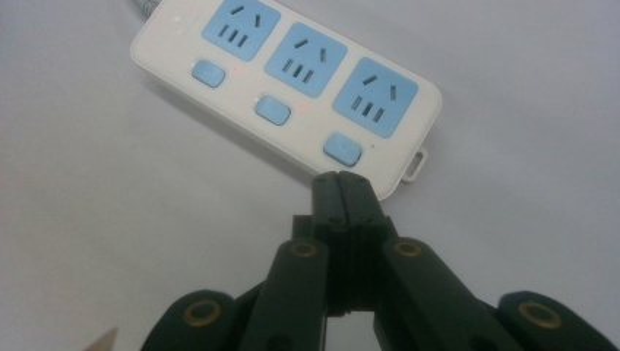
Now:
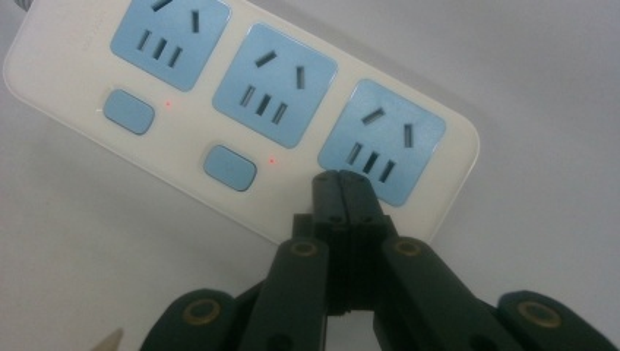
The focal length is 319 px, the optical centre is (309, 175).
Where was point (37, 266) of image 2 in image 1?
[117, 193]
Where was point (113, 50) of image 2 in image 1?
[203, 36]
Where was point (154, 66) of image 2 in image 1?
[228, 46]
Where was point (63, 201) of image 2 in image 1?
[143, 146]
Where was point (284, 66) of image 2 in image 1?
[313, 48]
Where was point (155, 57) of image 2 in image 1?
[230, 41]
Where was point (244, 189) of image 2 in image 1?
[281, 124]
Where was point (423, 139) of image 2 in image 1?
[403, 95]
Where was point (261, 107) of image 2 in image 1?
[296, 72]
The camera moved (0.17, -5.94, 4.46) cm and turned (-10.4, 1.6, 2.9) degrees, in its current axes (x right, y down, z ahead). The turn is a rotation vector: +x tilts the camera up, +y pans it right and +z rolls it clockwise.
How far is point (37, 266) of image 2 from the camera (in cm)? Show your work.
Match in image 1: (117, 193)
Lens distortion: small
Without the rotation = (117, 193) rotated by (10.4, -1.6, -2.9) degrees = (104, 145)
Shift in y = 145 - 266 = -121 px
Pixels from centre = 145 - 175 = -30 px
Depth = (focal length * move down - pixels from centre * move ahead) / shift = (319 * (-5.94) - (-30) * 4.46) / (-121) = (-1894.86 - (-133.8)) / (-121) = -1761.06 / (-121) = 14.6 cm
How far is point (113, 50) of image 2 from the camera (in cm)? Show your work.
Match in image 1: (203, 36)
Lens distortion: small
Without the rotation = (203, 36) rotated by (10.4, -1.6, -2.9) degrees = (172, -35)
Shift in y = -35 - 50 = -85 px
Pixels from centre = -35 - 175 = -210 px
Depth = (focal length * move down - pixels from centre * move ahead) / shift = (319 * (-5.94) - (-210) * 4.46) / (-85) = (-1894.86 - (-936.6)) / (-85) = -958.26 / (-85) = 11.3 cm
